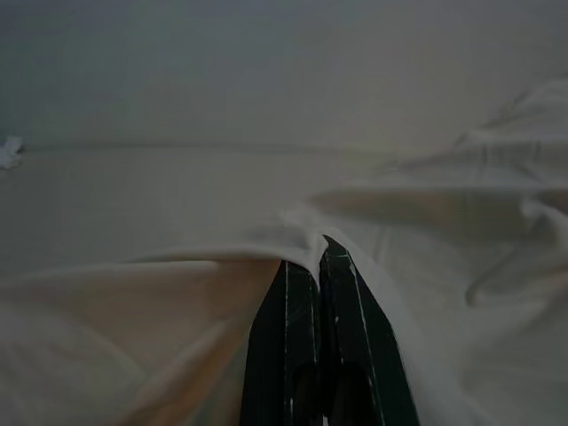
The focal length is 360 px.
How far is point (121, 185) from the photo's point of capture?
80.8 centimetres

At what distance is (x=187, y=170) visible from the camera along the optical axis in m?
0.875

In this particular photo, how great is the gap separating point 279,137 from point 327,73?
0.191 metres

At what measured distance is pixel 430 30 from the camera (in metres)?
0.820

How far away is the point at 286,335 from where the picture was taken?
7.0 centimetres

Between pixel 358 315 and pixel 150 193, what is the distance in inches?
31.07

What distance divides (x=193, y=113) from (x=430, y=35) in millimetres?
580

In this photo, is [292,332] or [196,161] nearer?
[292,332]

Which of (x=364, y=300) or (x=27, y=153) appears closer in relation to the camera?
(x=364, y=300)

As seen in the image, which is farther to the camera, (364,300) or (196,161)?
(196,161)

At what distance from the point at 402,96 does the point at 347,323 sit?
0.922m

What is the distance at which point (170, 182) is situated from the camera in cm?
83.4

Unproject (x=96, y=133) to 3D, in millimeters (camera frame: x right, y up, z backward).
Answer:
(-447, 185, -844)

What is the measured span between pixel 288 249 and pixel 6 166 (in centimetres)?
97.5

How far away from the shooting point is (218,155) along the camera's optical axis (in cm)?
90.6

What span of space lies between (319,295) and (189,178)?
81.4 cm

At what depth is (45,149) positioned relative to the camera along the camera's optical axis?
84.8 cm

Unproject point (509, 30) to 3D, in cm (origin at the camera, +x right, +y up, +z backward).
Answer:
(52.2, 42.5, -83.8)

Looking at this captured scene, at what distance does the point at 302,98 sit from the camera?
870mm

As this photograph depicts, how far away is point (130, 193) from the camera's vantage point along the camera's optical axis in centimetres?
79.1

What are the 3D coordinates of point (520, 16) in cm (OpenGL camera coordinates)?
(53.7, 45.0, -82.4)
